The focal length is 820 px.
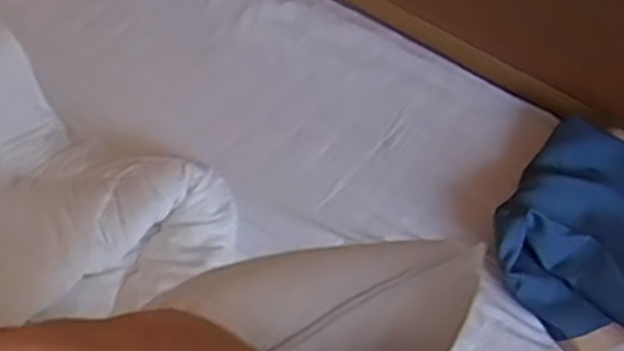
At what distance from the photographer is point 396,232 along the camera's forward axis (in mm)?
1163

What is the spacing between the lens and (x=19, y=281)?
1069 millimetres

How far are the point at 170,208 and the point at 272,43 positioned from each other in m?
0.349

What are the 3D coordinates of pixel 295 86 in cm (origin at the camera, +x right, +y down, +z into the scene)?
(-2.5, -13.9, 129.8)

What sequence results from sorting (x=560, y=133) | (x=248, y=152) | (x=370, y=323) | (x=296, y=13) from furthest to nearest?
(x=296, y=13)
(x=248, y=152)
(x=560, y=133)
(x=370, y=323)

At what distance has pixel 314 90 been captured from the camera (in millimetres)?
1293

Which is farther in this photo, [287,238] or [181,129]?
[181,129]

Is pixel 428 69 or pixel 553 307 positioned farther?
pixel 428 69

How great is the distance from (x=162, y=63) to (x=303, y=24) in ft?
0.799

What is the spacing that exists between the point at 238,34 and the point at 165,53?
123 mm

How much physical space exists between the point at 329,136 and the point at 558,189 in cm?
36.5

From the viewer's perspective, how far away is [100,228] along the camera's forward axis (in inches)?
44.37

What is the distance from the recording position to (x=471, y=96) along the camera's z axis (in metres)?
1.290

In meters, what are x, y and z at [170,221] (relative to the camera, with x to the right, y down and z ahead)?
(-0.196, 0.064, 1.164)

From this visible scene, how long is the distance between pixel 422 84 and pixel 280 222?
0.329 m

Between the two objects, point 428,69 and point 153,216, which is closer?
point 153,216

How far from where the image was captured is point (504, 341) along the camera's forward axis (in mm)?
1040

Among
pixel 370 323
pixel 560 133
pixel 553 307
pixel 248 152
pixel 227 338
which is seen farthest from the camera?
pixel 248 152

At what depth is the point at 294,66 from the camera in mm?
1315

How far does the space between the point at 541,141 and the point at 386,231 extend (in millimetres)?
260

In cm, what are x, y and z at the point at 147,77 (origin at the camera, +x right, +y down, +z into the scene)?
(-26.0, -15.5, 134.1)

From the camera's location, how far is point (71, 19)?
1.417m

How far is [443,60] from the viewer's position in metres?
1.336
